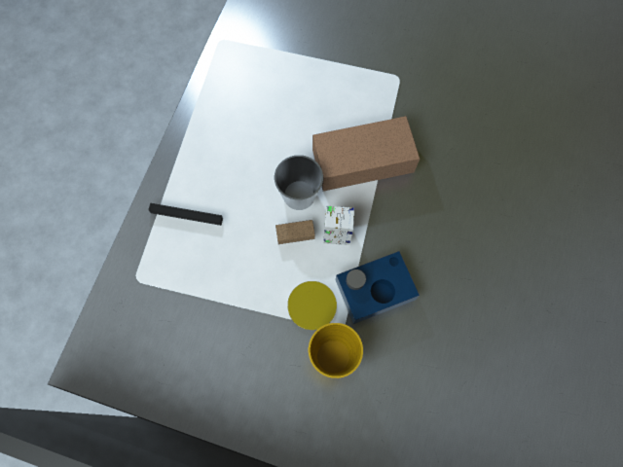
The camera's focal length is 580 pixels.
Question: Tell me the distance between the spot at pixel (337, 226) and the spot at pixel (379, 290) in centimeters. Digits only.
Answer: 15

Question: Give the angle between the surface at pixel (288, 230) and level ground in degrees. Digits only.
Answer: 0

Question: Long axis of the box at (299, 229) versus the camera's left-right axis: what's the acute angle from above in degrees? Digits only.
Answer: 9

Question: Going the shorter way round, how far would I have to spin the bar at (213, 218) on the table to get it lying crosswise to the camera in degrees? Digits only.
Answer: 10

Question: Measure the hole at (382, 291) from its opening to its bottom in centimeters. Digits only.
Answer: 3

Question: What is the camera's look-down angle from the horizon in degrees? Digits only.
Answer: 71

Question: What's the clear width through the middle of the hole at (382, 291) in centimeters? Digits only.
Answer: 4

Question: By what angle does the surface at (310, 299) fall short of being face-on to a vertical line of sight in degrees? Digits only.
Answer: 0

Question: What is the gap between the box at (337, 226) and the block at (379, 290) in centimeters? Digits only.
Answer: 5

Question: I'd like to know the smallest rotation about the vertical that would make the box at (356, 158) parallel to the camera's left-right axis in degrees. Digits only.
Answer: 13

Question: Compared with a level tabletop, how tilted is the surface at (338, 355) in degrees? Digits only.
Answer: 0

